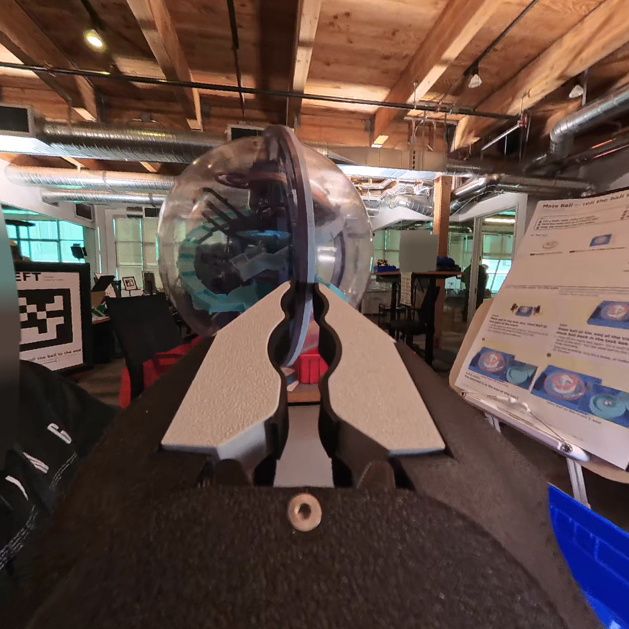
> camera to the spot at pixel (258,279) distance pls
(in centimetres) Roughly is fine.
About 15 centimetres
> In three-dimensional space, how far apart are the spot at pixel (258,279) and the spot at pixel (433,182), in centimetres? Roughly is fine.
About 520 centimetres
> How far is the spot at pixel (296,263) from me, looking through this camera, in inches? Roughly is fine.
About 5 inches
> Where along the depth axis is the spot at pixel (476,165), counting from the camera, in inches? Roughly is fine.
About 162 inches
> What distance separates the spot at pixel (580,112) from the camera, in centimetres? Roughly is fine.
About 289 centimetres
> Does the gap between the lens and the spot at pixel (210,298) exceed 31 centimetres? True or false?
False
